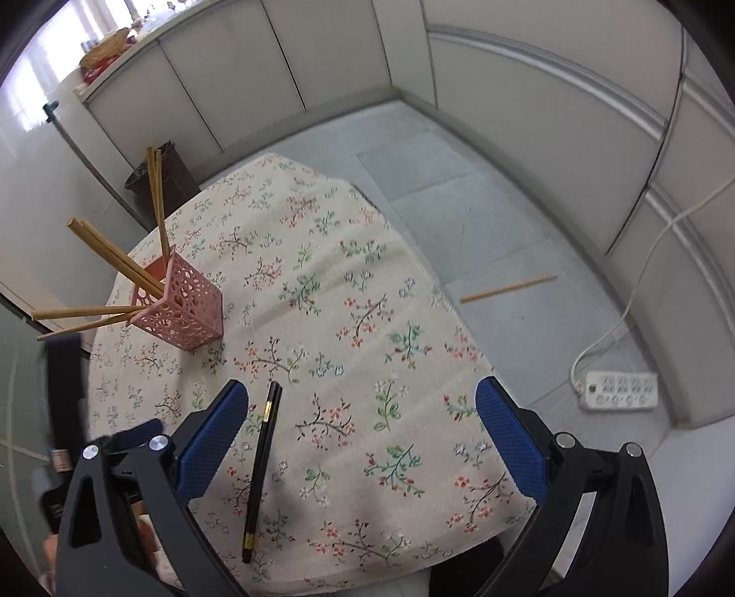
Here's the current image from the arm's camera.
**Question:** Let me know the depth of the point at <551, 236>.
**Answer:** roughly 56.4 cm

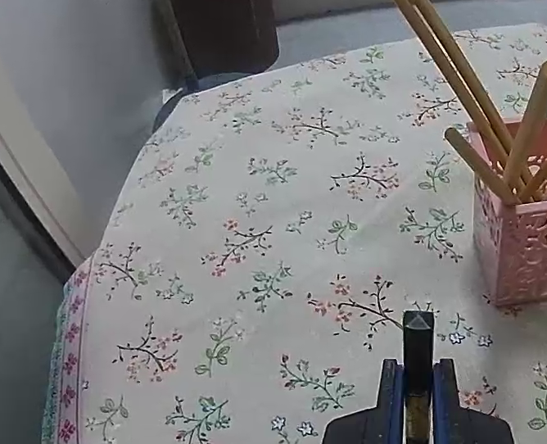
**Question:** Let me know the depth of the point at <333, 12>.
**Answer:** roughly 122.4 cm

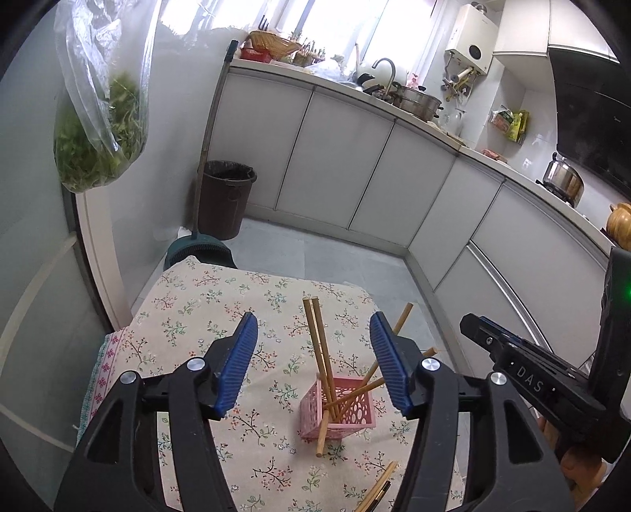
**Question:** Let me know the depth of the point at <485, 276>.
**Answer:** roughly 79.3 cm

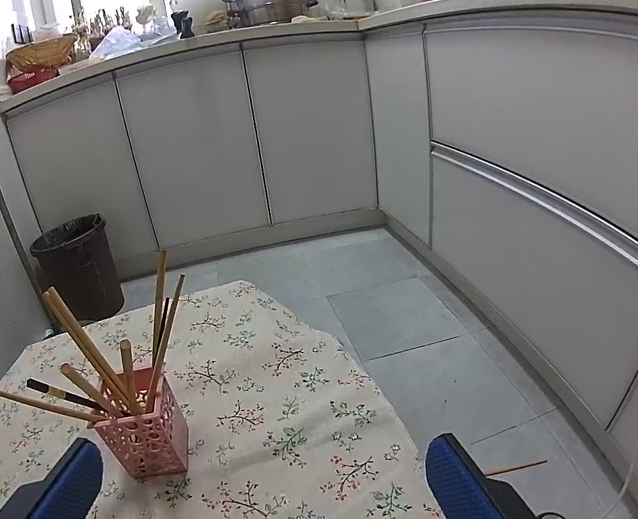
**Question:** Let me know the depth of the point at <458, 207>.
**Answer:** roughly 97.1 cm

